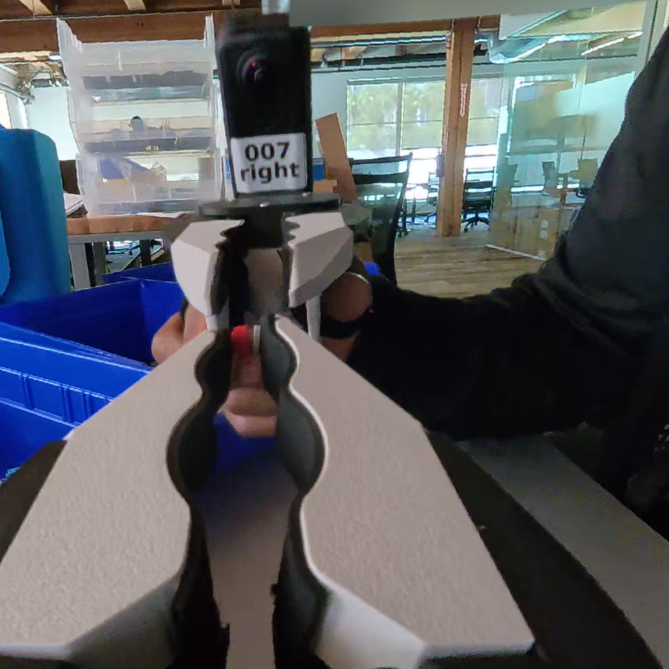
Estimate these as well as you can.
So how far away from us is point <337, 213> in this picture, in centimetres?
26.3 centimetres
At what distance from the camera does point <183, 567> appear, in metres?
0.068 metres
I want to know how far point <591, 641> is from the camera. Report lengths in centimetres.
6.7 centimetres
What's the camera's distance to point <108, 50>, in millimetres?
1560 millimetres
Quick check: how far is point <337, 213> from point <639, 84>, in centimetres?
25.4 centimetres
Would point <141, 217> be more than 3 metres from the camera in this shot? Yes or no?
no
